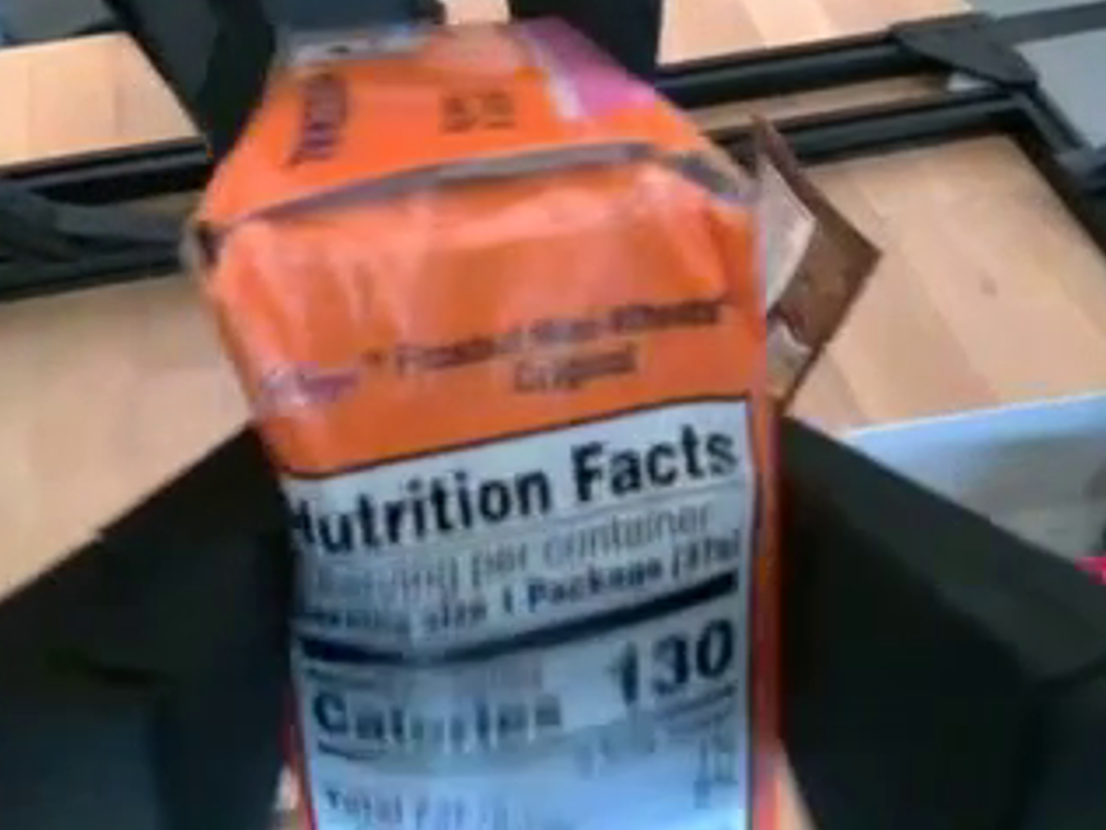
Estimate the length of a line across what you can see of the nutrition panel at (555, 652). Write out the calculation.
Actual span ≈ 3.5 cm
Opposite edges: (294, 662), (746, 645)
Span in pixels = √((746 - 294)² + (662 - 645)²) = 452 px
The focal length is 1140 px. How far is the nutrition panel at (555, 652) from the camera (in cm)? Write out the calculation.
Distance = focal length × actual span / span in pixels = 1140 × 3.5 / 452 = 8.8 cm
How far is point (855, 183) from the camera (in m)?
0.59
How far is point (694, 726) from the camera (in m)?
0.09
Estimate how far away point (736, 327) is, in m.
0.08
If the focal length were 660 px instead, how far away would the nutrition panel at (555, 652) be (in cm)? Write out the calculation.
Distance = focal length × actual span / span in pixels = 660 × 3.5 / 452 = 5.1 cm
